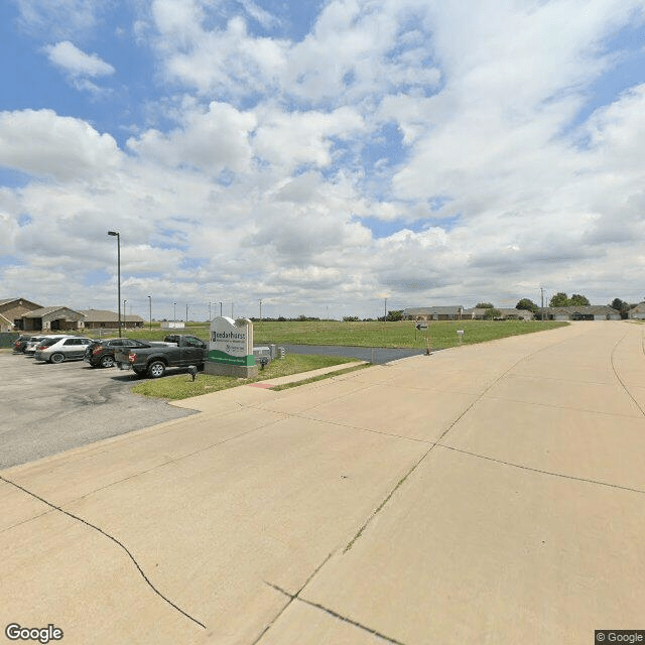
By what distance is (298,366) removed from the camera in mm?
15539

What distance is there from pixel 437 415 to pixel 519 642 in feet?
18.2

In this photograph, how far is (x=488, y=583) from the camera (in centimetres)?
289

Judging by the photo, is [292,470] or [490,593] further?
[292,470]

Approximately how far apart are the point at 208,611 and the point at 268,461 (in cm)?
276

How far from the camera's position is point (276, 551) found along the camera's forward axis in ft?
10.8

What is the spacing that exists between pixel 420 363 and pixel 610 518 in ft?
41.1

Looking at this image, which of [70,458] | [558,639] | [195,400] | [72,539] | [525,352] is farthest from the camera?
[525,352]

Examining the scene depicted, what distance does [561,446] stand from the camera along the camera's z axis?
590 cm

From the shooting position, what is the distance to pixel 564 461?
17.5ft

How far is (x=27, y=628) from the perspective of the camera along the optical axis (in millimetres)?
2537

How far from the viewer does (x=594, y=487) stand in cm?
449

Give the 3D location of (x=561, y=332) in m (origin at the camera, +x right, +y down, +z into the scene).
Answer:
(27.82, 1.11, 41.44)

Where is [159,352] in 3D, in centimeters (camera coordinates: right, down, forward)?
(-662, 121, 1450)

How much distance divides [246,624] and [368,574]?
1030mm

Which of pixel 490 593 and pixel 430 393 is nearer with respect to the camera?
pixel 490 593

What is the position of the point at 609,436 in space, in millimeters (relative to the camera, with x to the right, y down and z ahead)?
(5122, 2043, 6367)

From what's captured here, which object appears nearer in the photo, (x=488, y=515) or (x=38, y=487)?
(x=488, y=515)

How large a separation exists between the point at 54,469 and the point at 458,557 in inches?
223

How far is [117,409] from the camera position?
9062mm

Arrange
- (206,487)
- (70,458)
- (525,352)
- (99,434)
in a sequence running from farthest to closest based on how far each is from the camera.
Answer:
(525,352) > (99,434) > (70,458) > (206,487)

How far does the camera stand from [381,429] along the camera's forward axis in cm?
689

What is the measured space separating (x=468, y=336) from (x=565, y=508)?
111 ft
